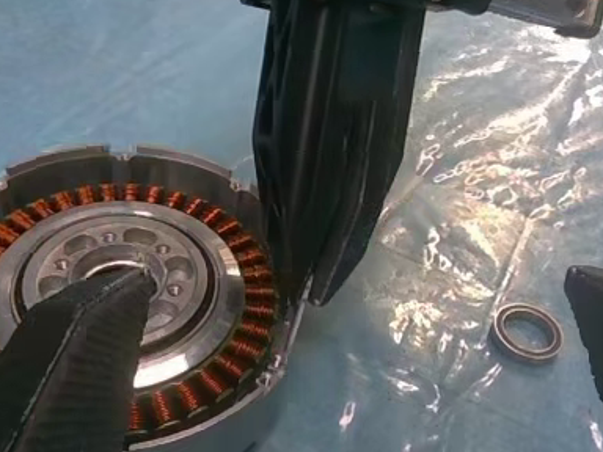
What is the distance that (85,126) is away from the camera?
261 mm

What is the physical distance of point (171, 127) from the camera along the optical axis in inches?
10.57

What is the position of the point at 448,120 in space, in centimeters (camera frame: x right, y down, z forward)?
(6.8, -4.9, 28.6)

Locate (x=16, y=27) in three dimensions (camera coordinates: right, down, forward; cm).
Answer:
(-14.9, -10.4, 31.9)

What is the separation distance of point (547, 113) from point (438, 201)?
9.8 cm

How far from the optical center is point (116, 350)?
0.09 m

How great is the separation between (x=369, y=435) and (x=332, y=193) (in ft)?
0.23

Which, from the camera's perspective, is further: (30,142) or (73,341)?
(30,142)

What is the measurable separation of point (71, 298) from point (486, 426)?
5.15 inches

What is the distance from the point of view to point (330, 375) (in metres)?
0.18

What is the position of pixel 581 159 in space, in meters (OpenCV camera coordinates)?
(0.123, -0.029, 0.273)

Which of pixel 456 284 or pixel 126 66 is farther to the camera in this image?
pixel 126 66

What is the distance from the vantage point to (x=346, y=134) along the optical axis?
13.5cm

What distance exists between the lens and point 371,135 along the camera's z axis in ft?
0.45

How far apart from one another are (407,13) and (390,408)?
106 mm

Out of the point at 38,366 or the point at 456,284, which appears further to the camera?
the point at 456,284

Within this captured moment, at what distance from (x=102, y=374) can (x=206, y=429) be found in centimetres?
5.3

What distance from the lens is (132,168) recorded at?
0.574 ft

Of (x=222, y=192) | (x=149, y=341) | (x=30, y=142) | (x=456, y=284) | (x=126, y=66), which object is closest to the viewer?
(x=149, y=341)

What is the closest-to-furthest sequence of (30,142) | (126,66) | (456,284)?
1. (456,284)
2. (30,142)
3. (126,66)

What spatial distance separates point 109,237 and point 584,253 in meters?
0.17

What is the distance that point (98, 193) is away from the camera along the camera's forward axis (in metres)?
0.17

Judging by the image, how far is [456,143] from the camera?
27.3cm
